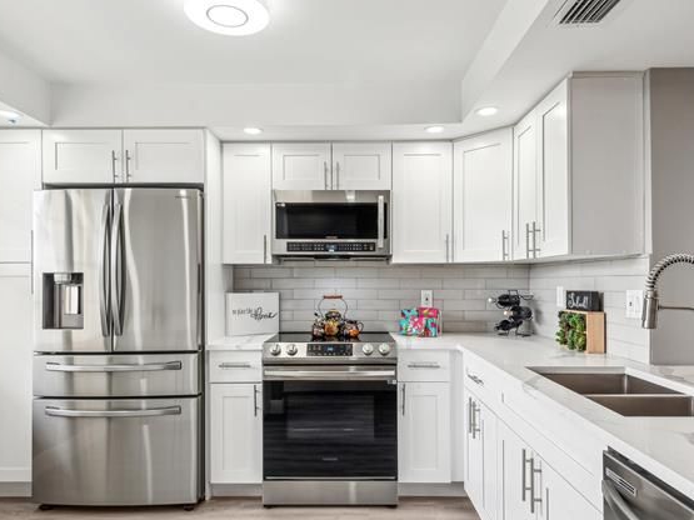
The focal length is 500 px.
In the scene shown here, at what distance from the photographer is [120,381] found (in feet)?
9.22

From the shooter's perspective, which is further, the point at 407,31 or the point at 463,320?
the point at 463,320

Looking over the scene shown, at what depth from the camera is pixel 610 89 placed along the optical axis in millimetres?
2279

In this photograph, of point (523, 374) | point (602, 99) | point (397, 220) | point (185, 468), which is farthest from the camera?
point (397, 220)

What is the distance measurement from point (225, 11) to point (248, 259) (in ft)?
5.21

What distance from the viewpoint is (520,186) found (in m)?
2.92

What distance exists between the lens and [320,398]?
2880mm

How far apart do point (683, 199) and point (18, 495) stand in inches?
155

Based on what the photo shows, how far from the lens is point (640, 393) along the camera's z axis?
1.96 metres

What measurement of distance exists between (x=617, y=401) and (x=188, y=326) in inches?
86.1

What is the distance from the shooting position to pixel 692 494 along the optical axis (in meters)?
0.87

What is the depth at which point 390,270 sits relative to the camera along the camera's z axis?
361 cm

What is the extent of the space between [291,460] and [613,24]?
8.54ft

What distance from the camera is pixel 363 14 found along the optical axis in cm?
224

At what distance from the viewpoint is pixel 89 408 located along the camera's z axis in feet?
9.20

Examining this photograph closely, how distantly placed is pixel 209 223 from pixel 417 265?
1486 millimetres

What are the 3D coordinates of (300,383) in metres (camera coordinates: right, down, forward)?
(-0.27, 0.72, 2.89)

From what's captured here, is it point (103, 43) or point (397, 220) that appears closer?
point (103, 43)

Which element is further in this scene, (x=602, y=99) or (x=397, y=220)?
(x=397, y=220)

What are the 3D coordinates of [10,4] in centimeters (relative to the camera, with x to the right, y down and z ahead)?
(-142, -108, 216)

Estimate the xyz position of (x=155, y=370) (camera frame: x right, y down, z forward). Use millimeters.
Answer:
(-1093, 635, 2825)

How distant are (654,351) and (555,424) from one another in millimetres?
957

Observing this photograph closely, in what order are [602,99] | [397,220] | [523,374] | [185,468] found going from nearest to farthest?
[523,374] < [602,99] < [185,468] < [397,220]
